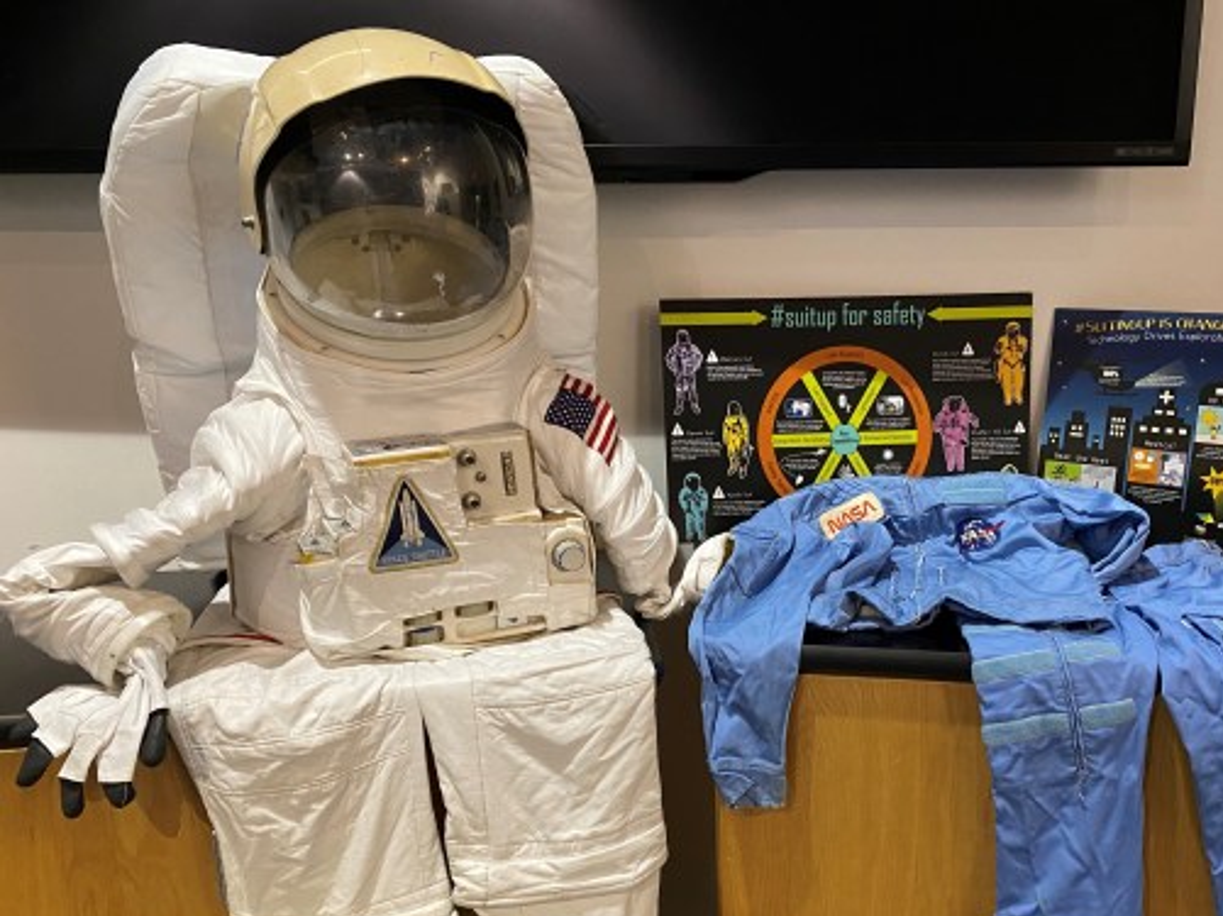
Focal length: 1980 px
Report the point-to-point distance between the spacesuit glove at x=101, y=731 and the life support backpack at x=225, y=269. Roughly is fine.

0.6 m.

Give me the depth of the life support backpack at x=225, y=269. Roughly is fine.

2.4 m.

I'd like to know the width of the life support backpack at x=225, y=269. Roughly is fine.

0.6 m.

In the real world, how wide is the spacesuit helmet at x=386, y=184? Roughly is fine.

0.3 m.

Is the spacesuit glove at x=101, y=731 small enough across to fit a 0.09 m opening?

Nope.

So how far away from us is the spacesuit glove at x=101, y=731 in this picture? Roughly is fine.

2.2 m.

